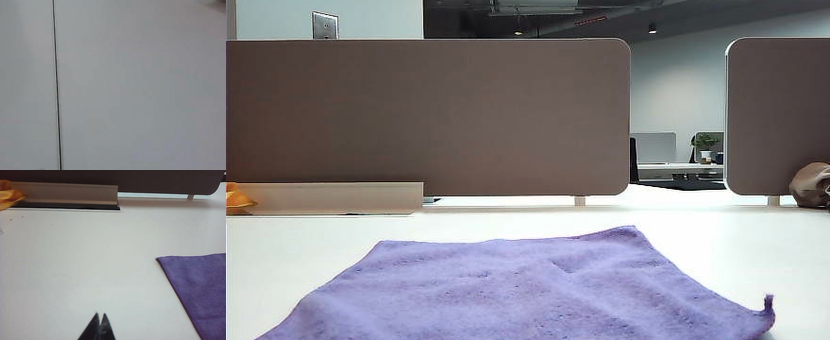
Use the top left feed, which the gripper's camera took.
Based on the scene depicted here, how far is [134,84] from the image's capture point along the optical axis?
0.289 metres

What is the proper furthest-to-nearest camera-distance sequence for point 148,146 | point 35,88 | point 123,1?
point 123,1 > point 35,88 > point 148,146

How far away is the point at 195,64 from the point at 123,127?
0.104m

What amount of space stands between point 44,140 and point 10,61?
0.377ft

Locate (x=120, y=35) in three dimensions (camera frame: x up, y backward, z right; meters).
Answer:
(0.055, -0.347, 0.009)

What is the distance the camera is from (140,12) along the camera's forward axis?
382mm

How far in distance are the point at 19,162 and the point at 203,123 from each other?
0.144 metres

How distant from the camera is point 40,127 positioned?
255mm

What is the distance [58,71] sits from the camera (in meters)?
0.305

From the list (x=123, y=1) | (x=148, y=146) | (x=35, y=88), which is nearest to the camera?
(x=148, y=146)

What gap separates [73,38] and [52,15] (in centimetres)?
6.1

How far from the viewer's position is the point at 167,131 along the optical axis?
0.250 meters

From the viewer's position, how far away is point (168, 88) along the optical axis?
28.4 centimetres

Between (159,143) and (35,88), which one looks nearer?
(159,143)

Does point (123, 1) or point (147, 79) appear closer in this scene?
point (147, 79)

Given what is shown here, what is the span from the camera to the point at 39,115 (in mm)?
264

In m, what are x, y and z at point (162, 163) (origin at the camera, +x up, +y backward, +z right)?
(-0.054, -0.230, 0.034)

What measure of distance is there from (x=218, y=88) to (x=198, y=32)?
8.7 centimetres

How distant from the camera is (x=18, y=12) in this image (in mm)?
394

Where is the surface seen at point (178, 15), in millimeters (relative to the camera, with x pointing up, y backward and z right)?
(82, -373, 78)

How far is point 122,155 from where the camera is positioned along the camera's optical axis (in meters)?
0.235

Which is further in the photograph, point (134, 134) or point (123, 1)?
point (123, 1)

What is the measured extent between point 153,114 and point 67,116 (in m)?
0.071
